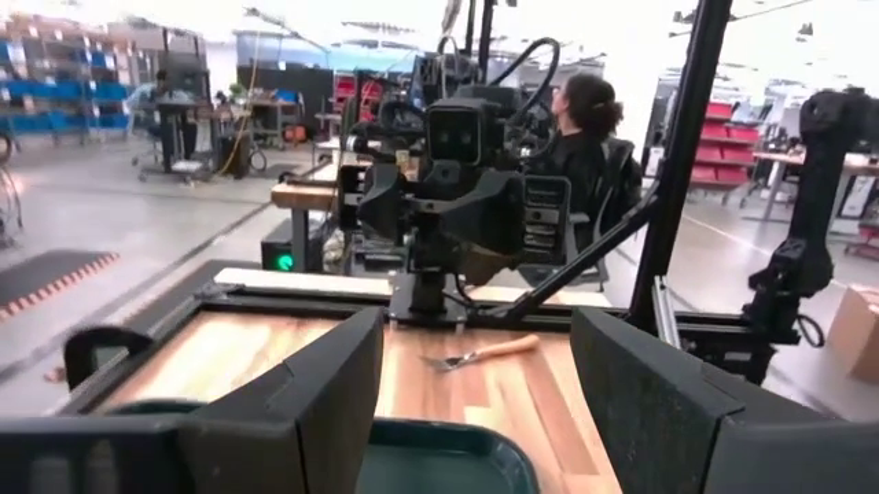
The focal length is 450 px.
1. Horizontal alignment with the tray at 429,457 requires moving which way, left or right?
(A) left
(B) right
A
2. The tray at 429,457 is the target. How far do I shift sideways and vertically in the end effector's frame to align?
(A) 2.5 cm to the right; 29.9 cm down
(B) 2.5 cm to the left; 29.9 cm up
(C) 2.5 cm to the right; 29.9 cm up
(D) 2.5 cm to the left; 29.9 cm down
D
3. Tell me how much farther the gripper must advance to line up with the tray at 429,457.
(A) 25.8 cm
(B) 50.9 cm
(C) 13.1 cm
A
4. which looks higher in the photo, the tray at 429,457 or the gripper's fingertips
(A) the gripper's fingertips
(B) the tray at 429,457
A
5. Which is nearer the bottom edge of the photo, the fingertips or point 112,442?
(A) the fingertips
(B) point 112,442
B
